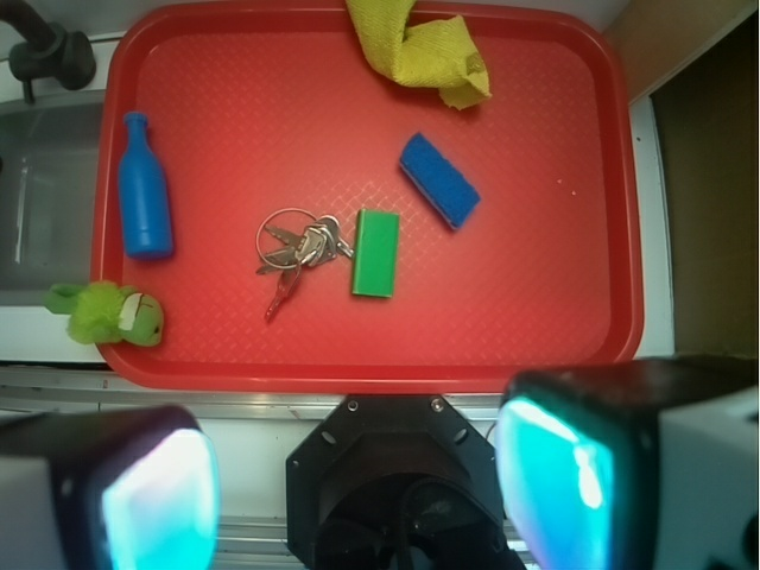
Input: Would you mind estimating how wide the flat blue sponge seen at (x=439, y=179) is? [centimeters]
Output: 3.2
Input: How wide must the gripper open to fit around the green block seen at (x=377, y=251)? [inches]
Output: 1.3
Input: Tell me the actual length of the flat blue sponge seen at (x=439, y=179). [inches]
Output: 2.8
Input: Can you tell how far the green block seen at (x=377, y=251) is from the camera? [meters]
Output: 0.296
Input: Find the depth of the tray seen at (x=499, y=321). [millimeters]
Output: 307
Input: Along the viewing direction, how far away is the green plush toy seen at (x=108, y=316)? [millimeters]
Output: 263
